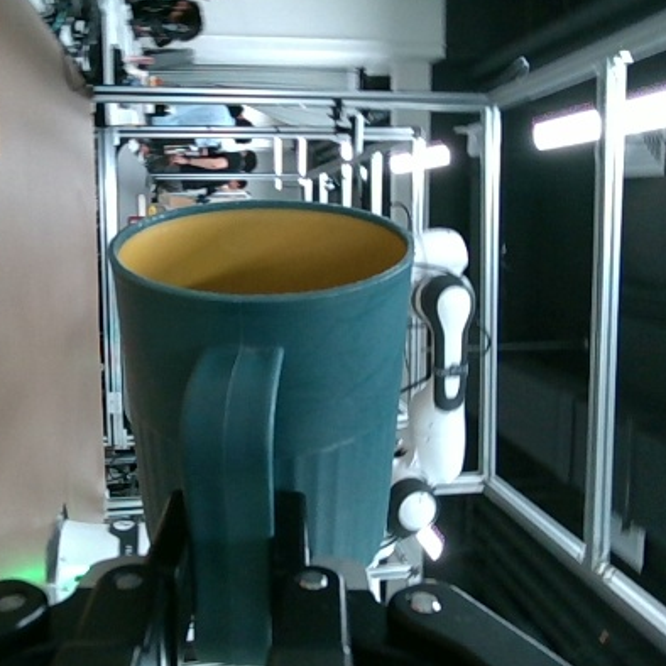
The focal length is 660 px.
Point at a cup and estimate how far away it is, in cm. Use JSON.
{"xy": [262, 308], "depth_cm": 13.6}
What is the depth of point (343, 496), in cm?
15.6
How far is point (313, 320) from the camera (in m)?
0.138
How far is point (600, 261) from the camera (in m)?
1.449
